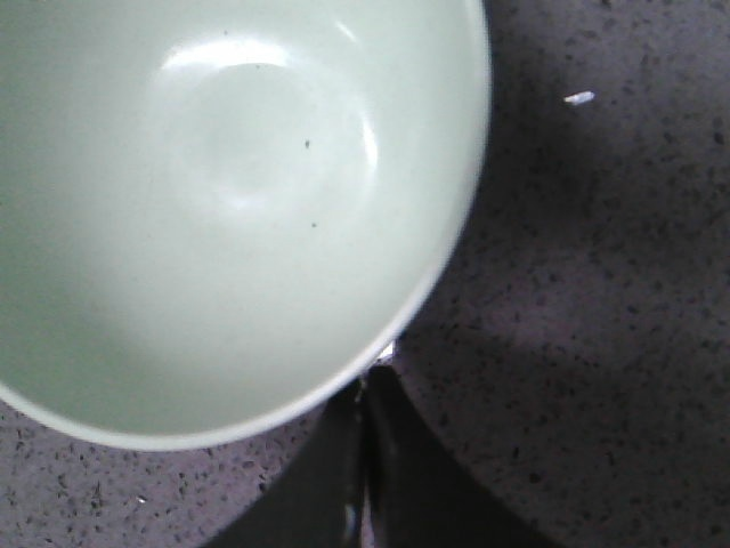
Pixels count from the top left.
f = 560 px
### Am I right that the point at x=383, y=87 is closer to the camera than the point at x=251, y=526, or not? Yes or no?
No.

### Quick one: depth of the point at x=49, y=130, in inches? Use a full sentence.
The distance between the lens and the point at x=49, y=130 is 6.0 inches.

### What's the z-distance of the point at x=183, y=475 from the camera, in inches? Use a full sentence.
The camera is separated from the point at x=183, y=475 by 6.6 inches.

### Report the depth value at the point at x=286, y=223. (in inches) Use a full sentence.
Looking through the camera, the point at x=286, y=223 is about 6.3 inches away.

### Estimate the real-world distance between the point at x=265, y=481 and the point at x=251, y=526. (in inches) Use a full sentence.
The segment joining the point at x=265, y=481 and the point at x=251, y=526 has a length of 4.1 inches.

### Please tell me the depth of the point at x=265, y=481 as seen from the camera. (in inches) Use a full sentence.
As far as I can tell, the point at x=265, y=481 is 6.4 inches from the camera.

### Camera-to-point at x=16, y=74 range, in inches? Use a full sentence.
The depth at the point at x=16, y=74 is 5.8 inches.

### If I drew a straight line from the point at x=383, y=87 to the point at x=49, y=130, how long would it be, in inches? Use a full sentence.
distance from the point at x=383, y=87 to the point at x=49, y=130 is roughly 3.6 inches

